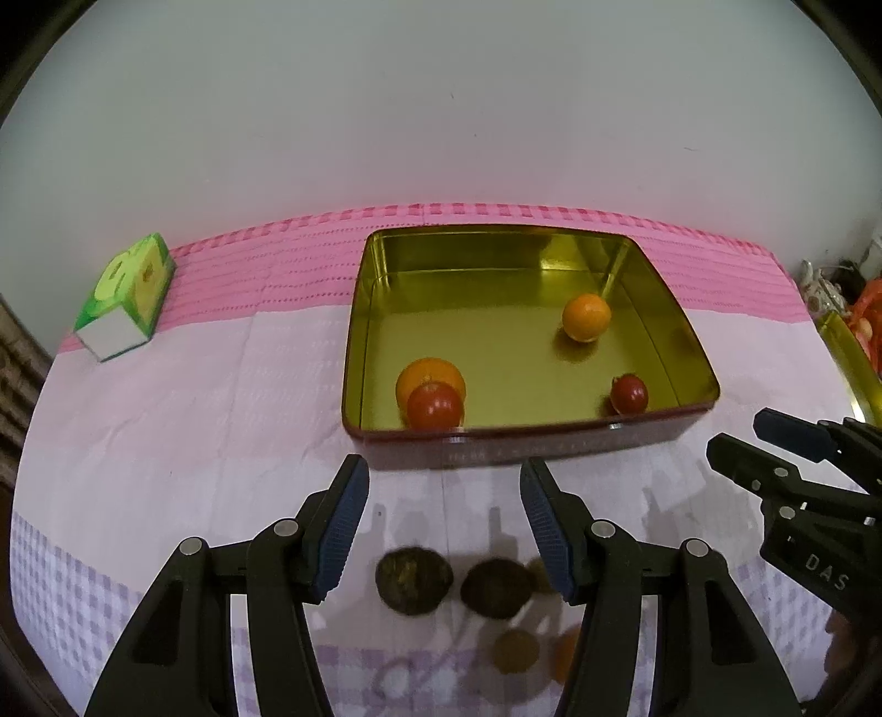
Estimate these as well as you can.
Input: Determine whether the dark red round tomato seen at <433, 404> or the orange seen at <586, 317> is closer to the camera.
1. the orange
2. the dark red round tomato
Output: 2
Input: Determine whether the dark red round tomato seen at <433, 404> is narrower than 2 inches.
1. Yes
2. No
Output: 1
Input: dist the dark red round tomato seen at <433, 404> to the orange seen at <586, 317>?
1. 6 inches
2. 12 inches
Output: 1
